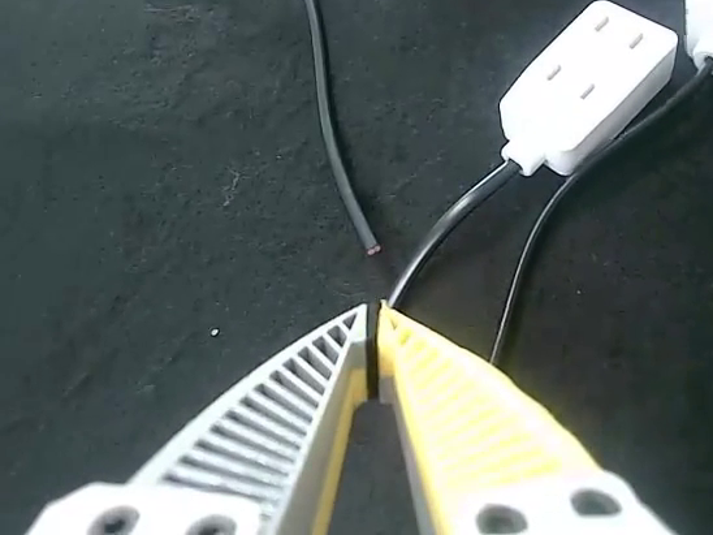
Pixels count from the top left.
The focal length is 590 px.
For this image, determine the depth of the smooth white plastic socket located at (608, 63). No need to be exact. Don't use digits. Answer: sixteen centimetres
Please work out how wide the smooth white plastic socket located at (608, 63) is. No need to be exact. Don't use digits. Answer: three centimetres
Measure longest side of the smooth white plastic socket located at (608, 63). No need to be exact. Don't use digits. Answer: five centimetres
